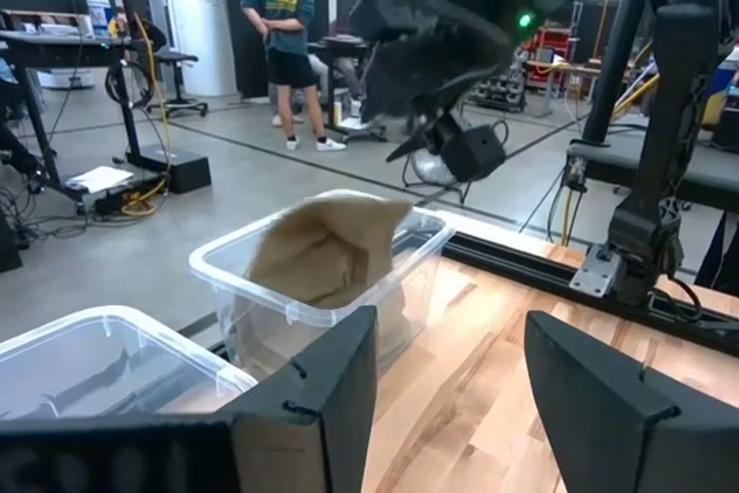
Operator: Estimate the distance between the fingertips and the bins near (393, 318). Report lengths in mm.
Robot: approx. 387 millimeters
